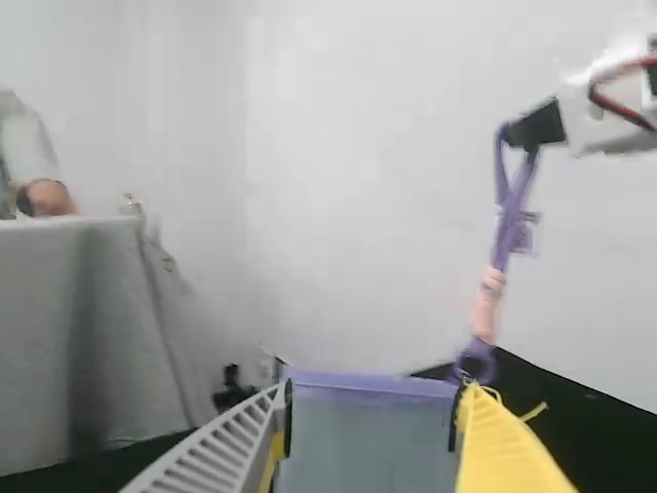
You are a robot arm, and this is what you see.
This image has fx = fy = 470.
**Question:** I want to know how far the spot at x=337, y=122 is from the camera. Answer in a sentence.
**Answer:** It's 4.6 feet away.

**Question:** What distance separates the spot at x=274, y=184 from the camera? Tell me briefly.
**Answer:** Roughly 6.0 feet from the viewpoint.

**Question:** how far is the spot at x=274, y=184 from the spot at x=105, y=179 in real life
Answer in a sentence.
**Answer:** That's roughly 2.8 feet.

**Question:** Work out how far the spot at x=290, y=83 is from the camera's viewpoint. Answer in a sentence.
**Answer:** The camera is 5.3 feet from the spot at x=290, y=83.

**Question:** What's the range from the camera to the spot at x=581, y=280? Answer in a sentence.
**Answer:** I'd estimate 2.6 feet.

